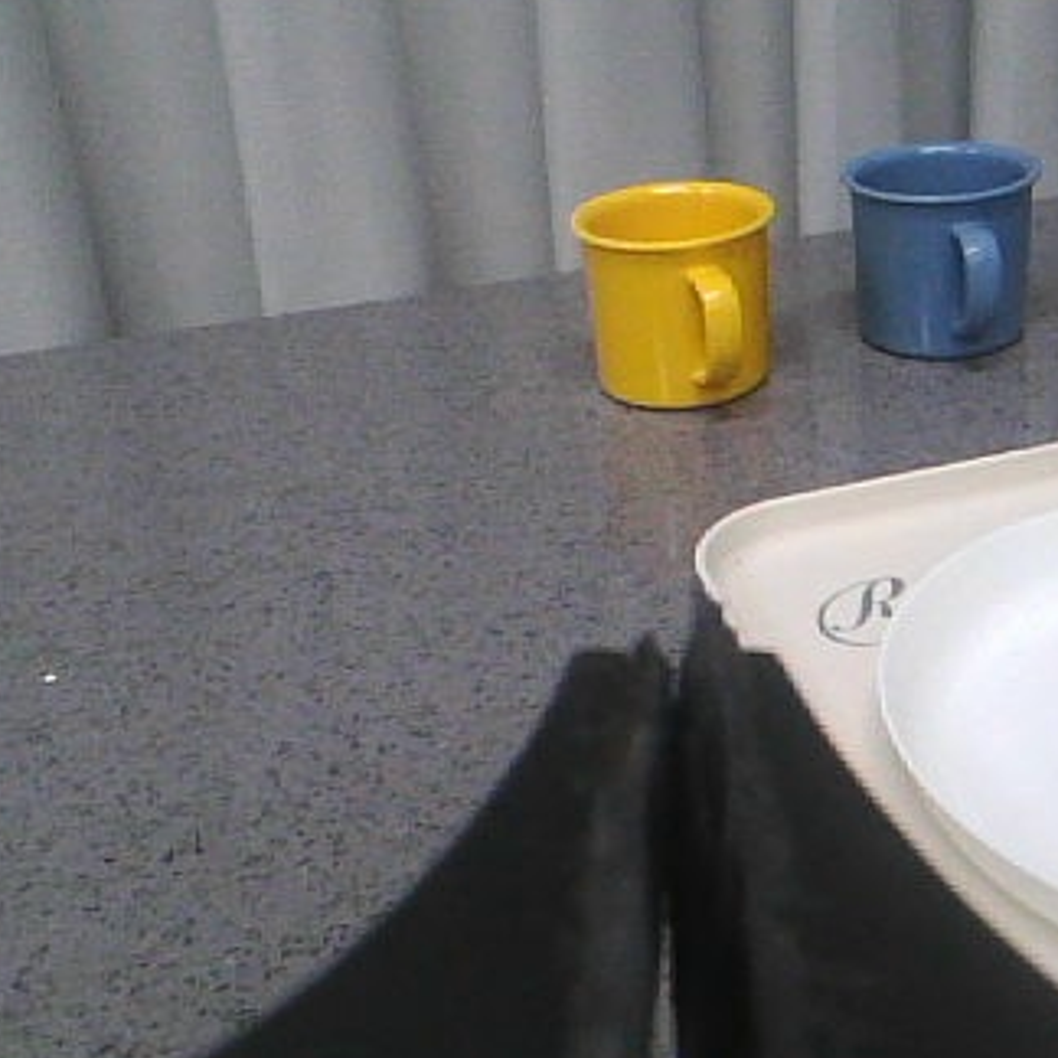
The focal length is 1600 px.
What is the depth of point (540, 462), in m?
0.578
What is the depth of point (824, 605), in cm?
46.7
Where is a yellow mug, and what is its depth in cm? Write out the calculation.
Location: (674, 253)
Edges: (589, 293), (769, 293)
Size in pixels = 769 - 589 = 180 px
Physical size ≈ 6.8 cm
Depth = focal length × physical size / size in pixels = 1600 × 6.8 / 180 = 60.4 cm
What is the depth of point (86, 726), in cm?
44.1
